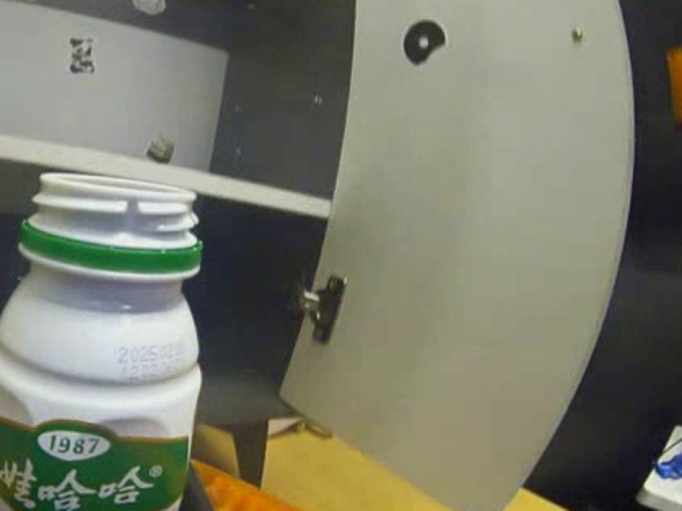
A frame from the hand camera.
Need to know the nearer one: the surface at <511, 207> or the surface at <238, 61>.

surface at <511, 207>

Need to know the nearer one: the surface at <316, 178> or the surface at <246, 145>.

surface at <316, 178>

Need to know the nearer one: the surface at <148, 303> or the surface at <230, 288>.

surface at <148, 303>

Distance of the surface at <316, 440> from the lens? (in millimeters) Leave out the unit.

682

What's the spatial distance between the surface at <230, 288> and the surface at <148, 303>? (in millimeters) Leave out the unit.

476

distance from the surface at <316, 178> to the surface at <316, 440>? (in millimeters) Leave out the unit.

404

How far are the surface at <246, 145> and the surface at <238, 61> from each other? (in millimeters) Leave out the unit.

138

